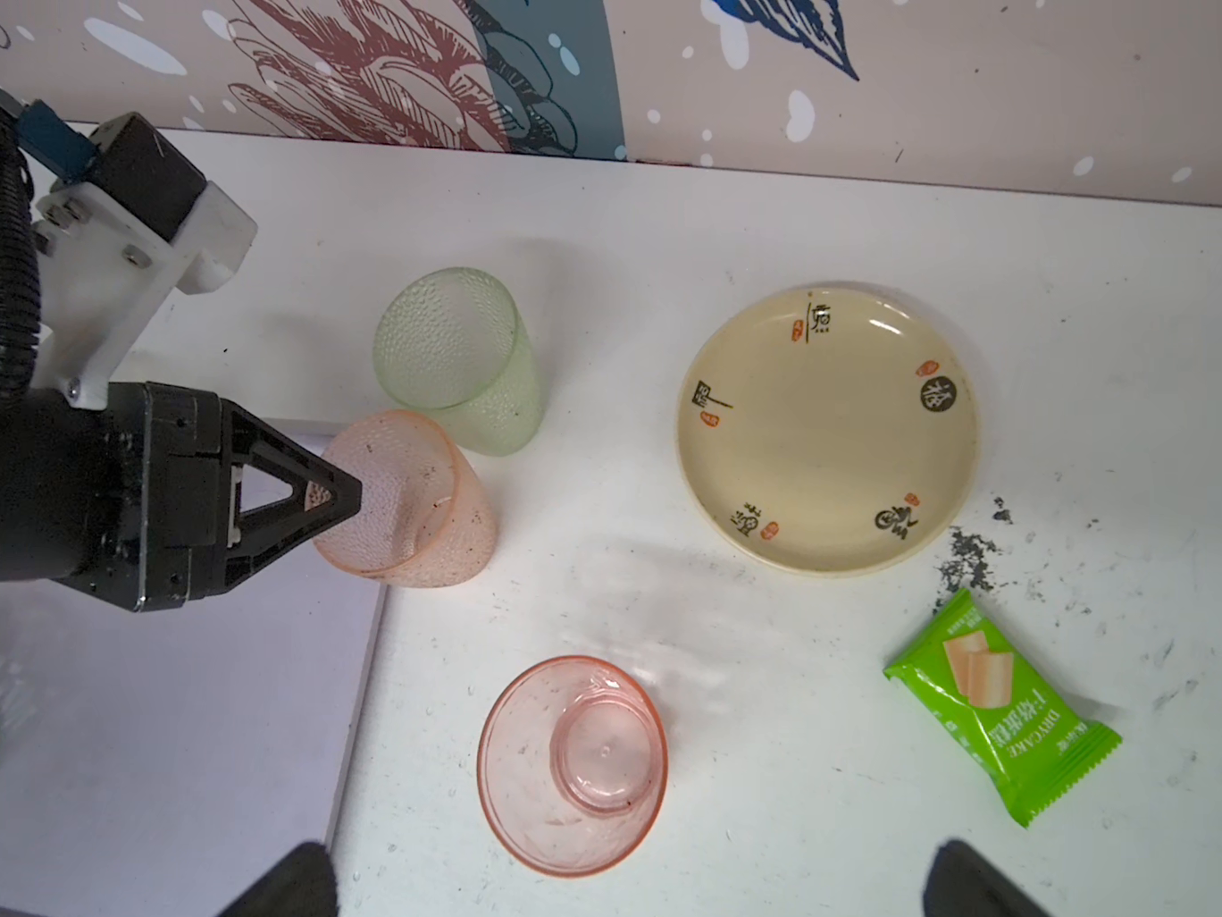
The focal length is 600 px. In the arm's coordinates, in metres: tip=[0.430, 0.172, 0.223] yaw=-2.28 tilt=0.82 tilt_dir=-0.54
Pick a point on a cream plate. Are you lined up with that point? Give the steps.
Cream plate: at (827, 428)
Where the gripper would land if it went straight down: (703, 789)
Offset right in the picture ≈ 0.075 m
Offset up in the picture ≈ 0.169 m
Picture right, in the arm's axes = (cos(yaw), sin(yaw)) = (cos(-2.28), sin(-2.28)) = (-0.651, -0.759)
Picture up, in the arm's axes = (-sin(yaw), cos(yaw)) = (0.759, -0.651)
Move = offset right * picture right + offset up * picture up = 0.075 * (-0.651, -0.759) + 0.169 * (0.759, -0.651) = (0.079, -0.167) m
New position = tip + move = (0.430, 0.172) + (0.079, -0.167) = (0.509, 0.005) m
Length of the move = sqrt(0.079^2 + (-0.167)^2) = 0.185 m
Lined up (within 0.02 m)? 0.185 >= 0.02, so no
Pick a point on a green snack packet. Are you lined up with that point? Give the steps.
Green snack packet: at (1001, 710)
Where the gripper would land if it went straight down: (703, 789)
Offset right in the picture ≈ 0.131 m
Offset up in the picture ≈ 0.031 m
Picture right, in the arm's axes = (cos(yaw), sin(yaw)) = (cos(-2.28), sin(-2.28)) = (-0.651, -0.759)
Picture up, in the arm's axes = (-sin(yaw), cos(yaw)) = (0.759, -0.651)
Move = offset right * picture right + offset up * picture up = 0.131 * (-0.651, -0.759) + 0.031 * (0.759, -0.651) = (-0.062, -0.120) m
New position = tip + move = (0.430, 0.172) + (-0.062, -0.120) = (0.368, 0.052) m
Length of the move = sqrt((-0.062)^2 + (-0.120)^2) = 0.135 m
Lined up (within 0.02 m)? 0.135 >= 0.02, so no
